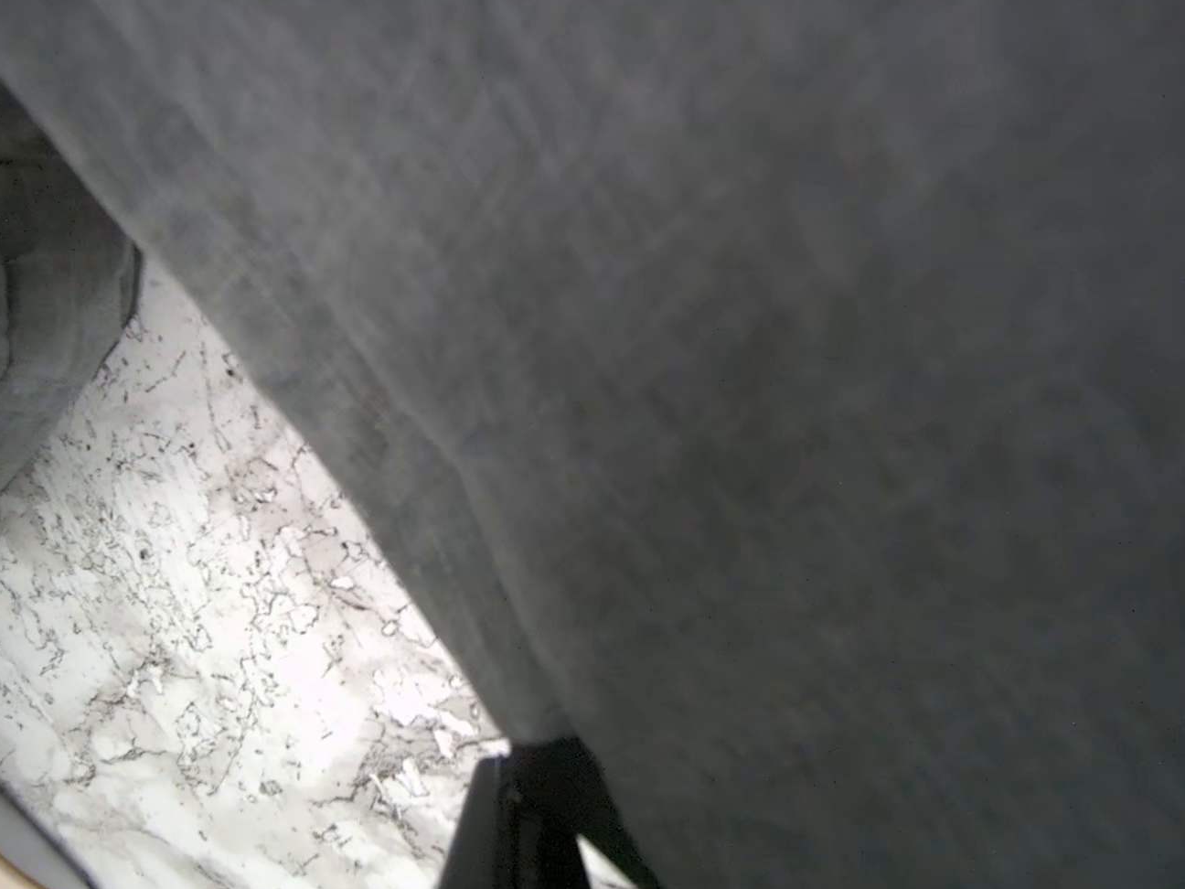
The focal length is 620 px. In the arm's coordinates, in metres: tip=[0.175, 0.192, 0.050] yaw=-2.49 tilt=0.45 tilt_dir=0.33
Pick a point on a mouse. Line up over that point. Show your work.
Mouse: pixel (11, 878)
Spot straight below the gripper: (606, 656)
Offset right in the picture ≈ -0.257 m
Offset up in the picture ≈ -0.172 m
Picture right, in the arm's axes = (cos(yaw), sin(yaw)) = (cos(-2.49), sin(-2.49)) = (-0.795, -0.606)
Picture up, in the arm's axes = (-sin(yaw), cos(yaw)) = (0.606, -0.795)
Move = offset right · picture right + offset up · picture up = -0.257 · (-0.795, -0.606) + (-0.172) · (0.606, -0.795) = (0.100, 0.292) m
Target = tip + move = (0.175, 0.192) + (0.100, 0.292) = (0.275, 0.484) m
Distance to move = √(0.100² + 0.292²) = 0.309 m
Lined up already (within 0.02 m)? 0.309 ≥ 0.02, so no
